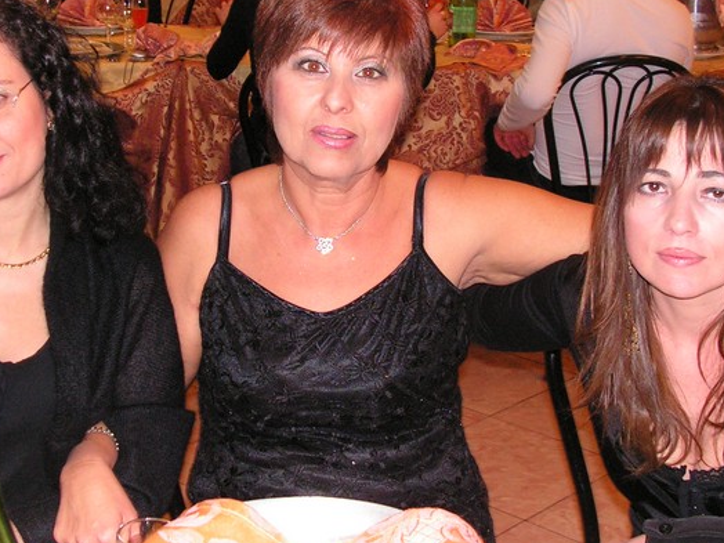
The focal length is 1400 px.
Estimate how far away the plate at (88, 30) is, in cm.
460.9
